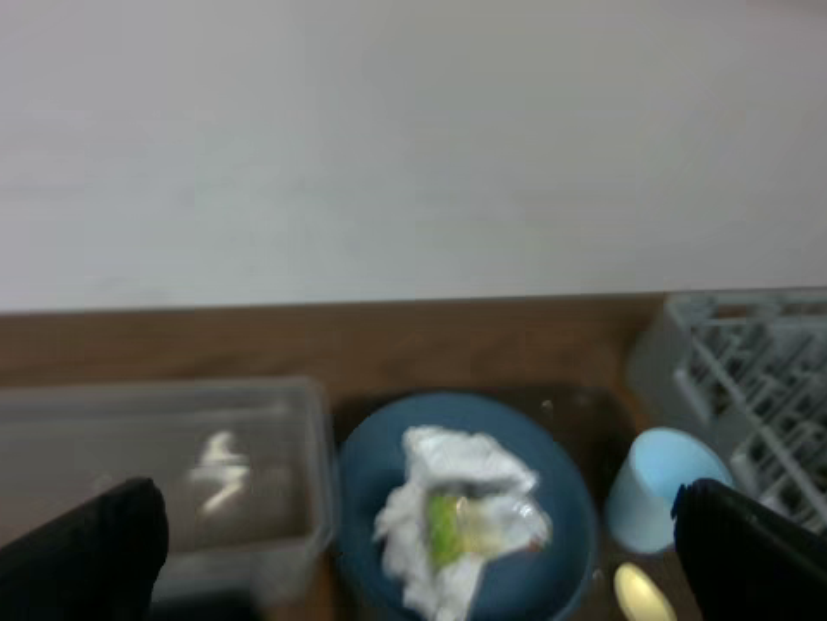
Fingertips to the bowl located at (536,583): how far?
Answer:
About 37.5 centimetres.
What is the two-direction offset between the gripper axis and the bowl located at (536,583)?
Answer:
Right by 8.8 centimetres, down by 29.5 centimetres.
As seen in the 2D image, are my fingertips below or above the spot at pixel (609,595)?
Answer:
Above.
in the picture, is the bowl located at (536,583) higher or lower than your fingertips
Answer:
Lower.
